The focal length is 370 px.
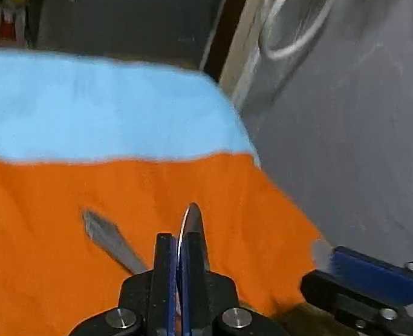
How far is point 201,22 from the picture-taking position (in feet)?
3.95

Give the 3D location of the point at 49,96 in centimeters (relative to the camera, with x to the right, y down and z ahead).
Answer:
(-14.0, -6.4, 30.8)

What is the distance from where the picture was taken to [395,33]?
2.241ft

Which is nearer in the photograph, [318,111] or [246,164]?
[246,164]

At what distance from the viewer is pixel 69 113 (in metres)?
0.30

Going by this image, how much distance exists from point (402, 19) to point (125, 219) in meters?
0.72

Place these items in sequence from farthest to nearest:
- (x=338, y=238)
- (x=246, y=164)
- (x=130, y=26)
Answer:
1. (x=130, y=26)
2. (x=338, y=238)
3. (x=246, y=164)

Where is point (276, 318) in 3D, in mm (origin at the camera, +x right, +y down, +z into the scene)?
(44, 92, 213)

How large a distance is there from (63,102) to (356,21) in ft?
2.33

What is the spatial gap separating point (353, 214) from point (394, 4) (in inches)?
18.73

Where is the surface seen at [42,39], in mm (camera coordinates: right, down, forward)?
(-652, -515, 1321)

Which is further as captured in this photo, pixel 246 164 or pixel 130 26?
pixel 130 26

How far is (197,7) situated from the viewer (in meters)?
1.16

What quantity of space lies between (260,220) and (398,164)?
0.55 metres

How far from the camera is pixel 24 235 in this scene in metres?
0.20

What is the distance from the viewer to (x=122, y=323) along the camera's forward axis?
79 mm

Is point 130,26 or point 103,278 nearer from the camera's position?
point 103,278

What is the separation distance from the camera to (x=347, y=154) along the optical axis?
0.82 m

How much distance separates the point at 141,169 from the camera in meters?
0.29

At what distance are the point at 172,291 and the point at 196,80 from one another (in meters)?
0.36

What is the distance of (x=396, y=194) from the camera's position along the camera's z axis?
71.3 centimetres

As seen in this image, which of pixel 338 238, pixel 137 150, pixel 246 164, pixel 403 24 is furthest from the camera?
pixel 338 238

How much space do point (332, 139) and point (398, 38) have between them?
287 millimetres
